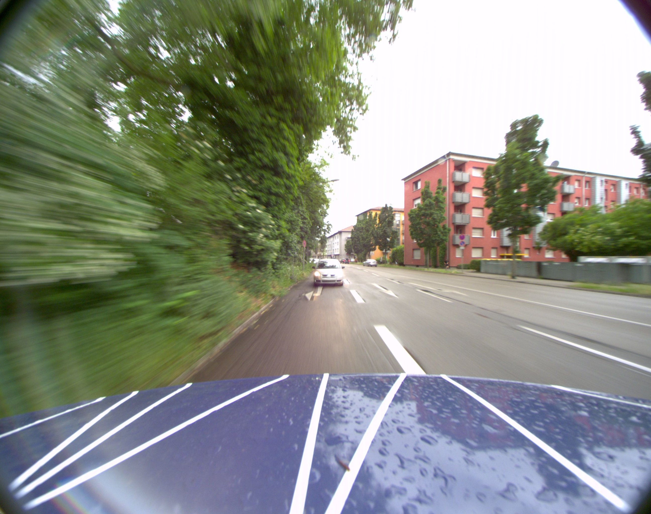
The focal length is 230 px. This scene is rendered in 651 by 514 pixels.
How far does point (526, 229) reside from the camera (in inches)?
650

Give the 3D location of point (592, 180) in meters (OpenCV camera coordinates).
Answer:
(42.55, -12.60, 36.61)

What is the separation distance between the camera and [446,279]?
59.5 feet

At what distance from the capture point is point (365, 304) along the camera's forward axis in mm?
8716

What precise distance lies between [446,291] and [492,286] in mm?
4702

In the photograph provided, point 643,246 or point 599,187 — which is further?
point 599,187

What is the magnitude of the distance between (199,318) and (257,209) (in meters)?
5.23

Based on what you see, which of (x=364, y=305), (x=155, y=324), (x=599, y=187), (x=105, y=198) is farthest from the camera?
(x=599, y=187)

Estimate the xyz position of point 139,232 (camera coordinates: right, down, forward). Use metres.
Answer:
(-1.96, -0.29, 2.39)

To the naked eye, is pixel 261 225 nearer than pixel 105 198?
No

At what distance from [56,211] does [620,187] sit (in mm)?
63600

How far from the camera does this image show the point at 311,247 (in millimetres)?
38553

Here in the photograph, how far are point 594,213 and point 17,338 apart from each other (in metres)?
37.2

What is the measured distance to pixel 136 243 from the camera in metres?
2.43

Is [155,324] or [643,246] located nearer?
[155,324]

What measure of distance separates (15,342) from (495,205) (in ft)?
71.2

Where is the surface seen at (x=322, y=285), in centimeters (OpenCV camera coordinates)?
(-26, 143, 1244)

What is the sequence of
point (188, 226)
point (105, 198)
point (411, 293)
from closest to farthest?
1. point (105, 198)
2. point (188, 226)
3. point (411, 293)

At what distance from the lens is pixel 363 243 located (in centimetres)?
5272

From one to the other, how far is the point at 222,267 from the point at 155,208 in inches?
71.4

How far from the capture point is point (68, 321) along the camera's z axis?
7.07 feet

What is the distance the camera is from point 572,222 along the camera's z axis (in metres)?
21.8

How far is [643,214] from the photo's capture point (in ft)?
61.6
